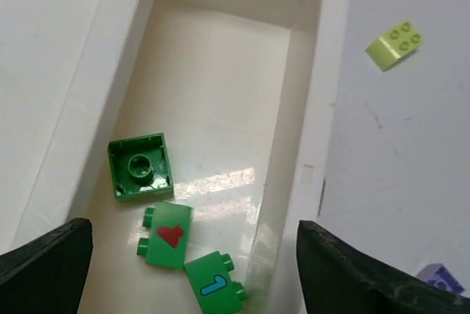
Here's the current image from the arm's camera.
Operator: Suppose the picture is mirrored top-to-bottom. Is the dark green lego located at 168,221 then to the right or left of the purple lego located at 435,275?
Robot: Left.
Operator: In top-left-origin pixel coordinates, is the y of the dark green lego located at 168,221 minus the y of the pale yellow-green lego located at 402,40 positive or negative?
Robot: Positive.
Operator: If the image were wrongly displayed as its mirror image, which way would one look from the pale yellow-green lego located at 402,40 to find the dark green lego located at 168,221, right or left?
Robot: Right.
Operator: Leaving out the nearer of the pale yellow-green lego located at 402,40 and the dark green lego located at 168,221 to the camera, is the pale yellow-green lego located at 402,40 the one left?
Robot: Yes.
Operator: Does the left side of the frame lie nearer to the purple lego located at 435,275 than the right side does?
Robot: No.
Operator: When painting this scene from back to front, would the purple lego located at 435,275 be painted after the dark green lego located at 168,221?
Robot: No.
